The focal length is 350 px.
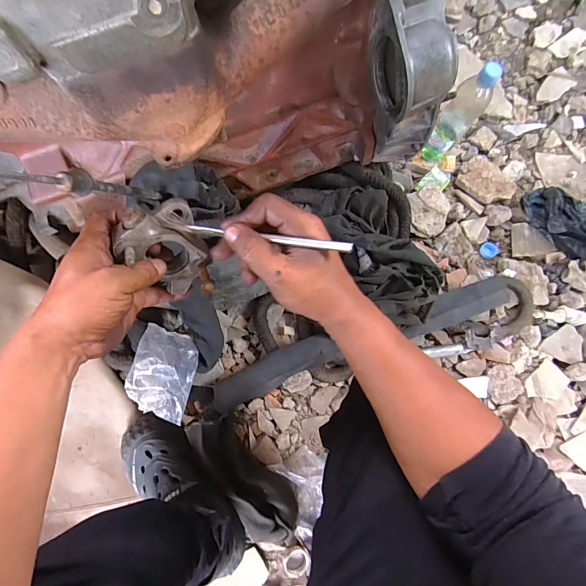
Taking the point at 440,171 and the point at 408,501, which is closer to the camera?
the point at 408,501

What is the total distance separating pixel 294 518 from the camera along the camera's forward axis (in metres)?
0.593

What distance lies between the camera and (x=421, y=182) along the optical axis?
782 millimetres

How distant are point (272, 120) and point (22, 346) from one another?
1.331ft

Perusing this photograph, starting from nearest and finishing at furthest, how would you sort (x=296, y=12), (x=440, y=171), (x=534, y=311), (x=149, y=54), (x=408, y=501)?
(x=149, y=54) < (x=296, y=12) < (x=408, y=501) < (x=534, y=311) < (x=440, y=171)

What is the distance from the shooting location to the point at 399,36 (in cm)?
37.6

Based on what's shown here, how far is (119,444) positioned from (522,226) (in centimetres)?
88.7

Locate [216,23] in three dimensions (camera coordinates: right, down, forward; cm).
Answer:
(-5.6, -20.0, 26.0)

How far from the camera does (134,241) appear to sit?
292 millimetres

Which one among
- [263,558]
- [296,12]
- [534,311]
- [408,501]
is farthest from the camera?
[534,311]

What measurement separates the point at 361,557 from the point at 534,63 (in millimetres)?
1064

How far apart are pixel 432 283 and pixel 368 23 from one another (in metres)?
0.391

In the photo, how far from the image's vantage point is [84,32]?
0.193 meters

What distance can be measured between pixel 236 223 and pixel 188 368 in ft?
1.159

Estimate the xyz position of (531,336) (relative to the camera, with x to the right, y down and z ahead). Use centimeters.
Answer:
(47.8, 8.7, 70.6)

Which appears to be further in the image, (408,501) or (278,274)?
(408,501)

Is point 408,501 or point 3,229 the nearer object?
point 408,501

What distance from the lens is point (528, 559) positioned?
21.8 centimetres

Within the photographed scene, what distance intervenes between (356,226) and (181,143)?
1.054ft

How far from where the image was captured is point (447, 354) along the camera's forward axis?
672 mm

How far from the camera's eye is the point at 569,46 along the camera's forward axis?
2.745 feet

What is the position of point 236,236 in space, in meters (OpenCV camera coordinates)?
(-0.044, -0.044, 0.278)

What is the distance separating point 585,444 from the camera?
0.653 metres
